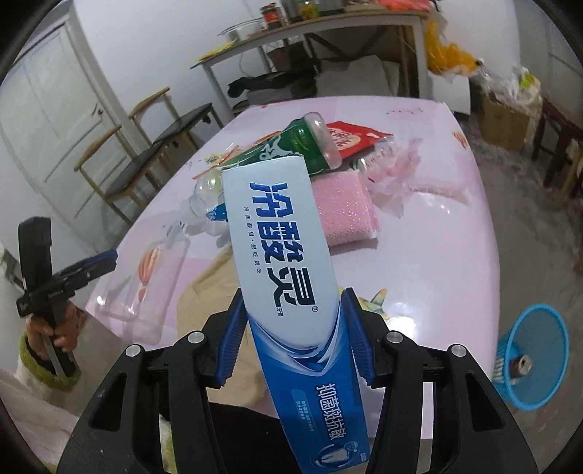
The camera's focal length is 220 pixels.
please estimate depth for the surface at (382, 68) 97.5 centimetres
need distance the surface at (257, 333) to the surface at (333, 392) 4.7 centimetres
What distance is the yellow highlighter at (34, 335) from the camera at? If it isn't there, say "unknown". unknown
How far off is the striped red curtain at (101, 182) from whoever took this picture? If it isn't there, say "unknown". unknown
